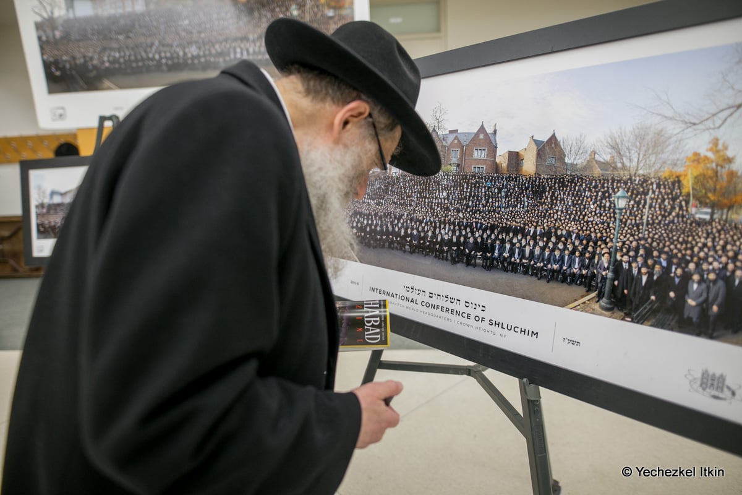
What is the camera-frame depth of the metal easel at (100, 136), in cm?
162.2
